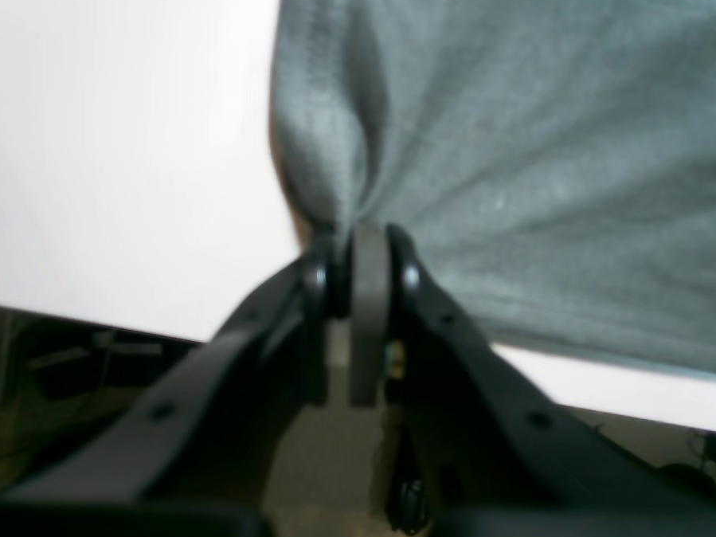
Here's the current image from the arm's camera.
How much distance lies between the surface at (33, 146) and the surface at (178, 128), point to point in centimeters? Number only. 3.5
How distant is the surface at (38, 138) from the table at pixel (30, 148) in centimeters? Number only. 0.3
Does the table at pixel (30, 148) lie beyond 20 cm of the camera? No.
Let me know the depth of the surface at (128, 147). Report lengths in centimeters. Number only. 10.7
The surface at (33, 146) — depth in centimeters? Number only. 10.4
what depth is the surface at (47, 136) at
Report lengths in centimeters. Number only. 10.4
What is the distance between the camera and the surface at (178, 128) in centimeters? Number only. 10.8
